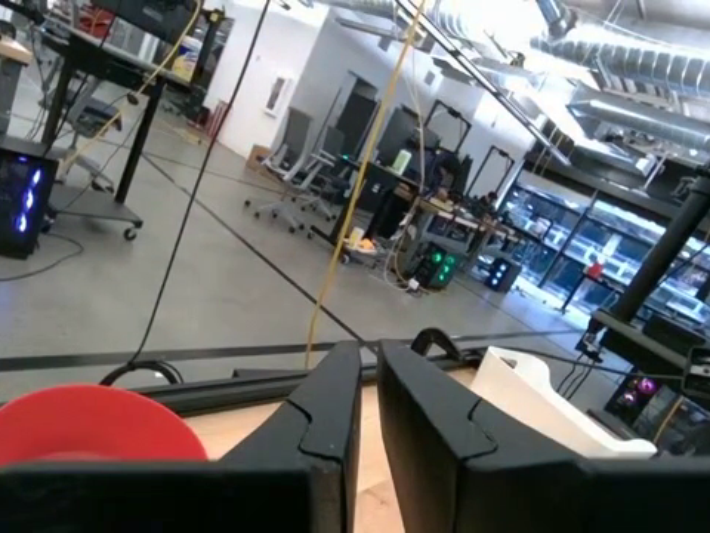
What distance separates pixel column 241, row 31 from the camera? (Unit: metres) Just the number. 5.45
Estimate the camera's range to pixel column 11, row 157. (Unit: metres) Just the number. 1.83
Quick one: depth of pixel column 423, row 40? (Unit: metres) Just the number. 5.48
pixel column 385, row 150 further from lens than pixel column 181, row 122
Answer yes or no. no
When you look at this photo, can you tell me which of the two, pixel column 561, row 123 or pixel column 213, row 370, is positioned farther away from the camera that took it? pixel column 561, row 123
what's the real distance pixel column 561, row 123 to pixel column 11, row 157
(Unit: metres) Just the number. 4.93
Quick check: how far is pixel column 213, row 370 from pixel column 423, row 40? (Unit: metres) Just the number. 4.78
